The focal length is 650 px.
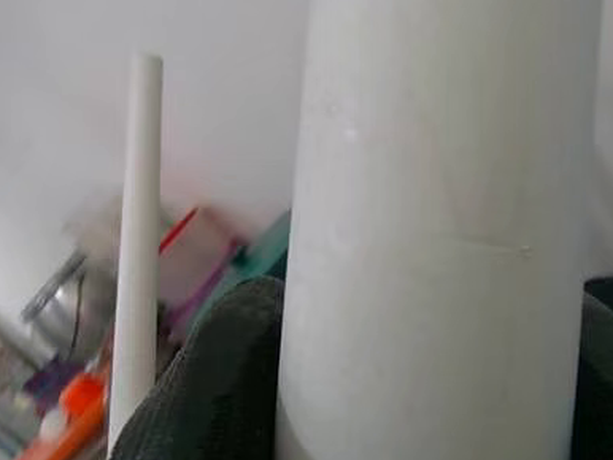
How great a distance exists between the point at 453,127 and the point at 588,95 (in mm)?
17

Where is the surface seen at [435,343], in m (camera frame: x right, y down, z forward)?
(0.012, 0.011, 0.060)

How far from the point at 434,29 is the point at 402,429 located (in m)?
0.04

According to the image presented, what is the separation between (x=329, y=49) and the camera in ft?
0.22

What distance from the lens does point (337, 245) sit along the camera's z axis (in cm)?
6.3

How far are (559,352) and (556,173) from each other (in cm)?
1.8

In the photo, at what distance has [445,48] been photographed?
60 mm

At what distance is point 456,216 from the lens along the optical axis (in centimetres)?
5.9

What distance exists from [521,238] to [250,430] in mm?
32

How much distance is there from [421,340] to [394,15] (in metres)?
0.03

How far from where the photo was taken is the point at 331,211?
64 mm

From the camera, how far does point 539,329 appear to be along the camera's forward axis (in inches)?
2.42

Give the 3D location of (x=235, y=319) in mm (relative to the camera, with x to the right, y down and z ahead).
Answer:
(-8, 11, 78)

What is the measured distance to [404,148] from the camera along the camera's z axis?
0.199 feet

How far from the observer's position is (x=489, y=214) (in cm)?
5.9

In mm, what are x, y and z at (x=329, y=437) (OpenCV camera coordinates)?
(2, 20, 63)

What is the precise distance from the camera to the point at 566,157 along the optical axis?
6.2 cm

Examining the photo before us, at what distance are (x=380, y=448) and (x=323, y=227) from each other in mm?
22
